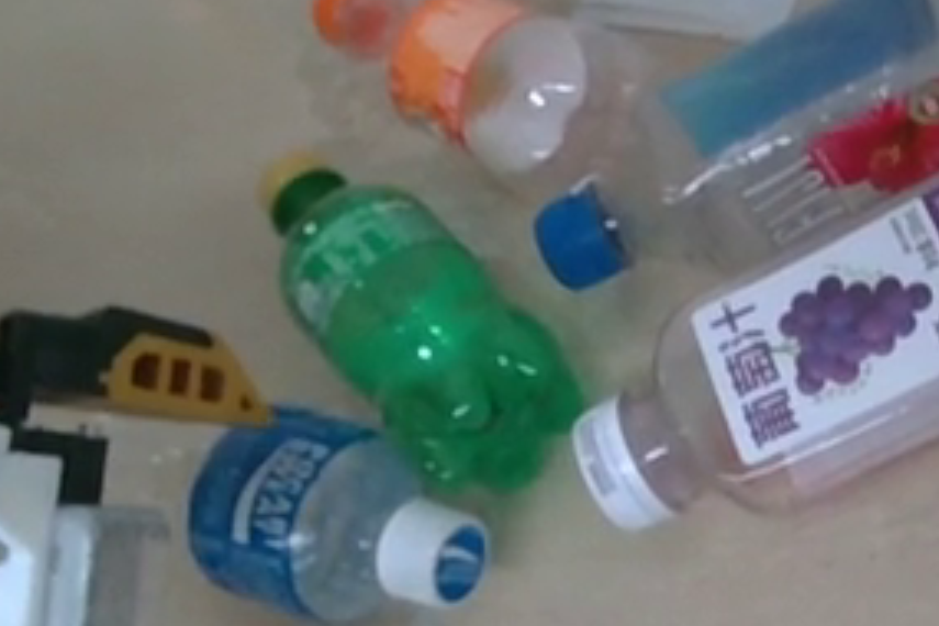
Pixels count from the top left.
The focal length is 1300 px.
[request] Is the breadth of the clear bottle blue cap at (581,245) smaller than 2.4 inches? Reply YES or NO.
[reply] YES.
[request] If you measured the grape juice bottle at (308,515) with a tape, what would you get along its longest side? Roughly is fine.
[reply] 4 inches.
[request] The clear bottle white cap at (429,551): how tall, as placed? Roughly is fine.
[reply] 2 inches.
